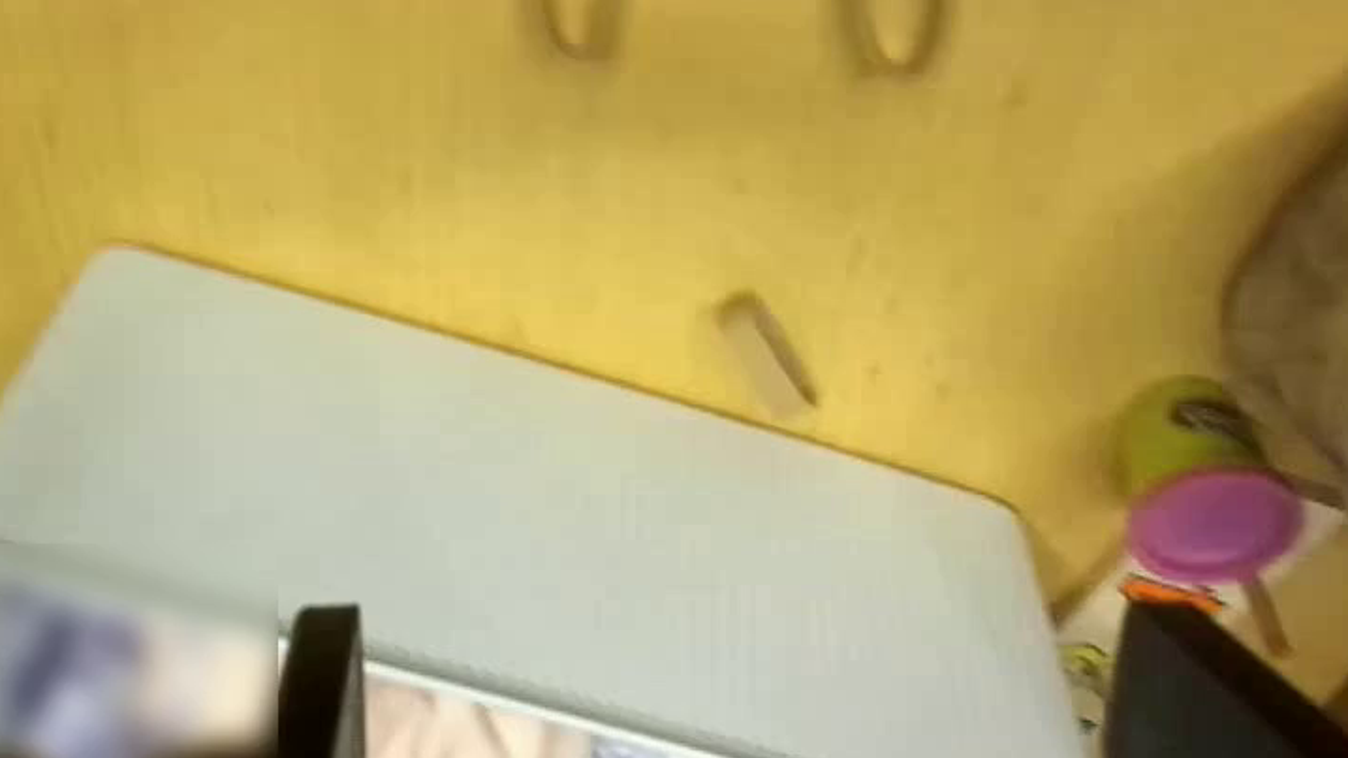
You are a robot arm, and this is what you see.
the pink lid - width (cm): 5.4
